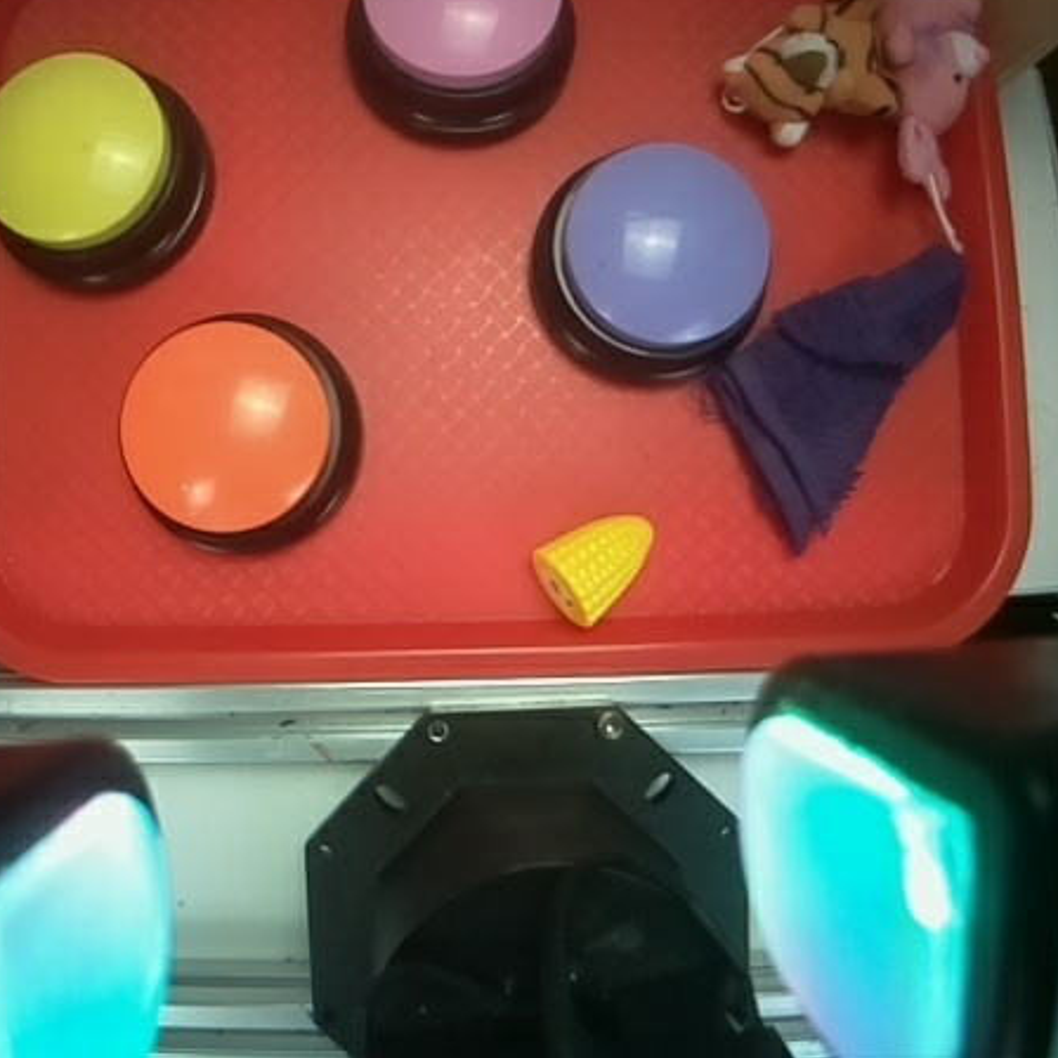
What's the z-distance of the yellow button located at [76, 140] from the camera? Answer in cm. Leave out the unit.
25.3
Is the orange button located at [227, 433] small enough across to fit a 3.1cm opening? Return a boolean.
False
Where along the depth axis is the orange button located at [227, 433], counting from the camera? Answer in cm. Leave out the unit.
24.9
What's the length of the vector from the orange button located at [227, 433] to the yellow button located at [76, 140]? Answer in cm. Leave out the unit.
11.3
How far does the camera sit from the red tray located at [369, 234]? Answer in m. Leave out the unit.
0.287
